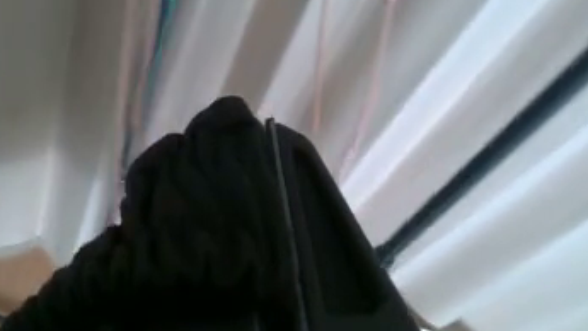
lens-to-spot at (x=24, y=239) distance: 127.4 cm.
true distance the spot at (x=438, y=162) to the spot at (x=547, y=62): 23.4 cm.
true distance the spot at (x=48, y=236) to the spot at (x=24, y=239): 6.5 cm.
